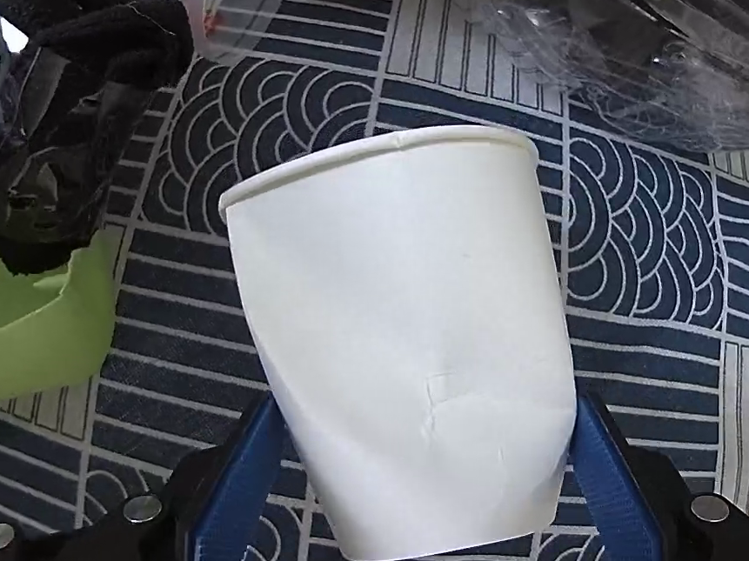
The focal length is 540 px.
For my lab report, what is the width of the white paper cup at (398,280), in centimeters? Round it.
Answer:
The breadth of the white paper cup at (398,280) is about 7 cm.
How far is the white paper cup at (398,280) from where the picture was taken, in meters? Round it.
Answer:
Measured from the camera, the white paper cup at (398,280) is 0.11 m away.
